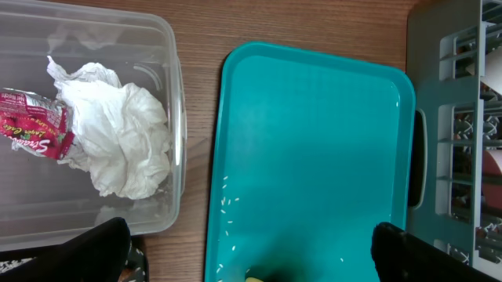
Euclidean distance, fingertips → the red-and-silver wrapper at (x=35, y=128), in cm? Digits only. 27.0
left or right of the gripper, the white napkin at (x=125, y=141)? left
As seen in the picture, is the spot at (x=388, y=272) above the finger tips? no
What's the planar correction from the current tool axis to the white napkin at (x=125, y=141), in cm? left by 13.7; down by 4.8
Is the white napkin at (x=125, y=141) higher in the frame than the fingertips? yes
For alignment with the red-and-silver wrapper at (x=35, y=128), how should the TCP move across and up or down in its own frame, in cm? left by 21.6; down by 2.7
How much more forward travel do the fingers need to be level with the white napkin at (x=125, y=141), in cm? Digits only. 17.6
